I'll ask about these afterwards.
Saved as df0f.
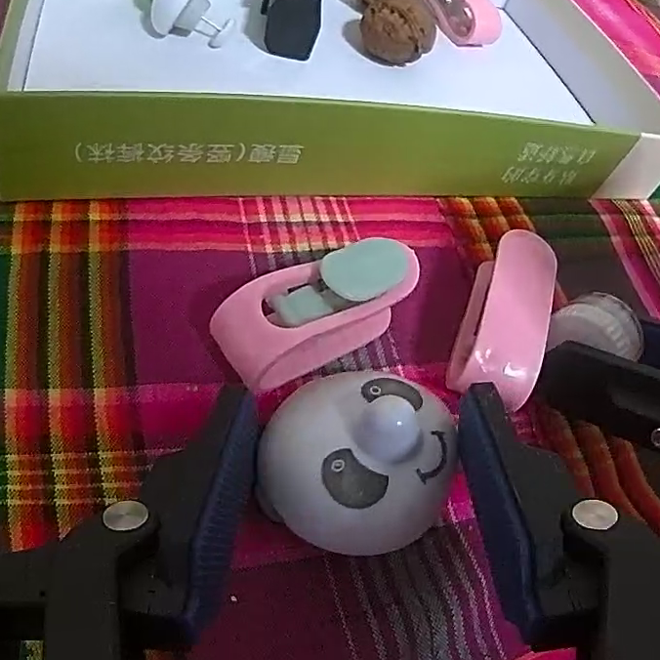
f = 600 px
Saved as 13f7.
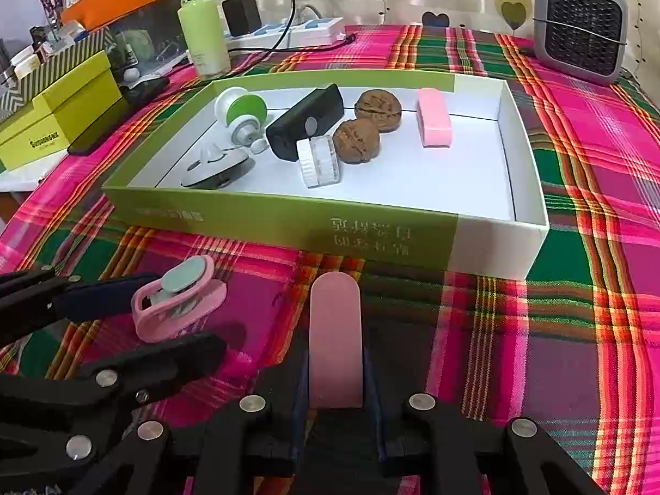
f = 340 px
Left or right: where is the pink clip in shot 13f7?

left

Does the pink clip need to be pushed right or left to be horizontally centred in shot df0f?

left

